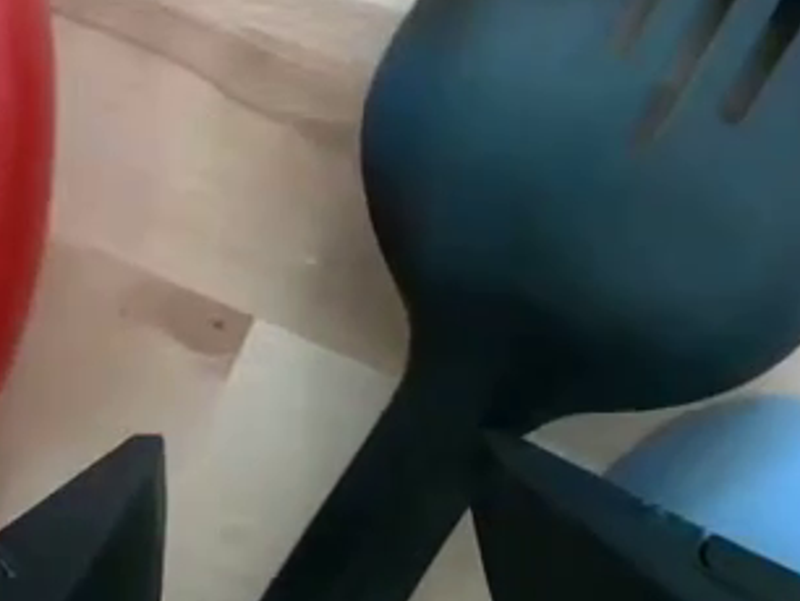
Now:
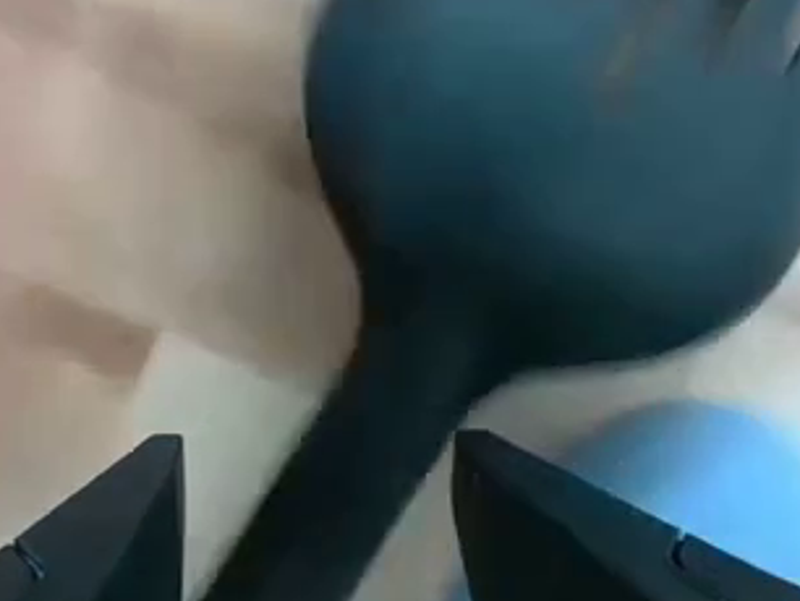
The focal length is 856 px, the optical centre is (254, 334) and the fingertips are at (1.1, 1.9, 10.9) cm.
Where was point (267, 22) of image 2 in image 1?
[362, 53]
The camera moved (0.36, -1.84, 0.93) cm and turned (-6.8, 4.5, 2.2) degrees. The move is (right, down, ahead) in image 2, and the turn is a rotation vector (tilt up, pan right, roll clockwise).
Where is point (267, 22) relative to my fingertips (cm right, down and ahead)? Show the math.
Same point in image 1: (362, 53)
Lens distortion: small
Without the rotation = (362, 53) rotated by (6.8, -4.5, -2.2) degrees = (284, -65)
Parallax in y = -65 - 22 = -87 px
Pixels from centre = -65 - 334 = -399 px
Depth = (focal length · move down - pixels from centre · move ahead) / parallax = (856 · (-1.84) - (-399) · 0.93) / (-87) = (-1575.04 - (-371.07)) / (-87) = -1203.97 / (-87) = 13.8 cm
Right of the camera = (x - centre x) · depth / focal length = (267 - 254) · 13.8 / 856 = 0.2 cm
Down from the camera = (y - centre y) · depth / focal length = (22 - 334) · 13.8 / 856 = -5.0 cm
From the fingertips = (right, down, depth) - fingertips = (0.2, -5.0, 13.8) - (1.1, 1.9, 10.9) = (-0.9, -6.9, 2.9) cm
Between the fingers? no
